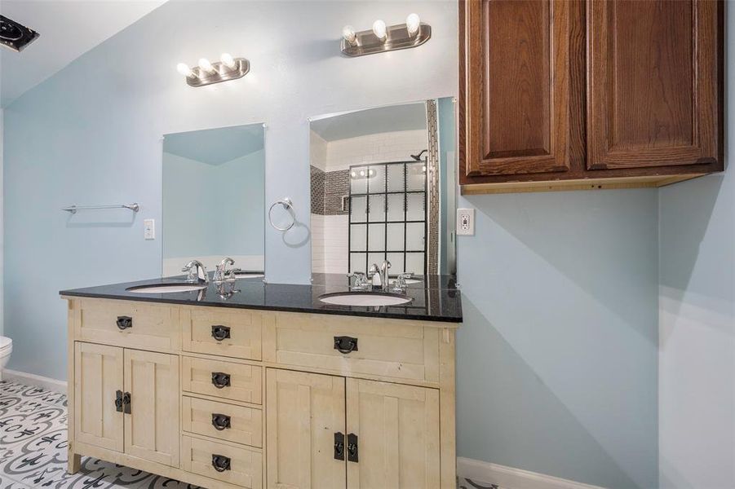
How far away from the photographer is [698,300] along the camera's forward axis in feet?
3.67

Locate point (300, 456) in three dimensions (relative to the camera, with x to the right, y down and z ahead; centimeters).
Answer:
(-24, 77, 122)

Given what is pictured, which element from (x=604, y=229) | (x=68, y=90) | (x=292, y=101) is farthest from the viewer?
(x=68, y=90)

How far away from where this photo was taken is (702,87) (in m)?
1.01

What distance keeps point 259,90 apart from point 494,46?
1.33m

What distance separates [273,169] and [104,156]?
1368mm

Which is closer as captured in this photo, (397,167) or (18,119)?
(397,167)

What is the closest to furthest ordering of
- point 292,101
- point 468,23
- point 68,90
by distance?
point 468,23, point 292,101, point 68,90

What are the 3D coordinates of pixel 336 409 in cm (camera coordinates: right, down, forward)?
(-11, 58, 118)

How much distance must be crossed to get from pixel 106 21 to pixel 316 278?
7.12 ft

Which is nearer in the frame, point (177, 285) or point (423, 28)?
point (423, 28)

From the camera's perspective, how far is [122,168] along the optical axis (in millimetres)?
2281

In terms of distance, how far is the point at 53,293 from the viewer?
2502mm

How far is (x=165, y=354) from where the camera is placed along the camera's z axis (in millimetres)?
1419

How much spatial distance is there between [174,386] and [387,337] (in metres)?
0.95

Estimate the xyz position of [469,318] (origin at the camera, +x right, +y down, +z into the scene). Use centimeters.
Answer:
(48, 34, 157)

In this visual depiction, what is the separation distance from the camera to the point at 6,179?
106 inches

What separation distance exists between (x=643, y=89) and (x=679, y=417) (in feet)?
3.81

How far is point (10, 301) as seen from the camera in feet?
8.81

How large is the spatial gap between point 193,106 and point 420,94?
142 cm

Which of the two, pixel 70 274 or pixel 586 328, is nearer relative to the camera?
pixel 586 328

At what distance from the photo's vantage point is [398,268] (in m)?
1.69

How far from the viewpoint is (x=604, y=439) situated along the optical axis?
4.68 ft
